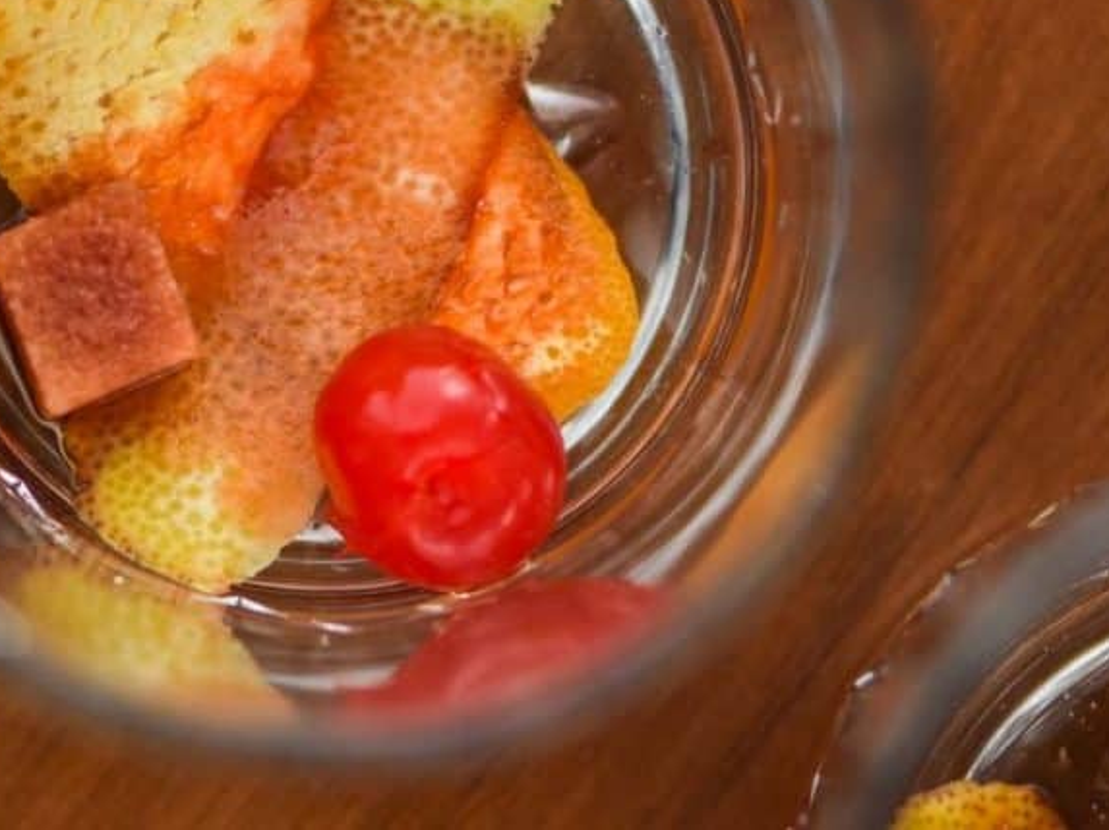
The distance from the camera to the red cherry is 10 inches.
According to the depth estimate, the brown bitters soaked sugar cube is 10 inches from the camera.
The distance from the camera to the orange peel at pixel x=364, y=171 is 11 inches.
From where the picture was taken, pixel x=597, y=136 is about 11 inches away.
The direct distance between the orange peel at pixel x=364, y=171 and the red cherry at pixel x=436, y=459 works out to 1 inch.
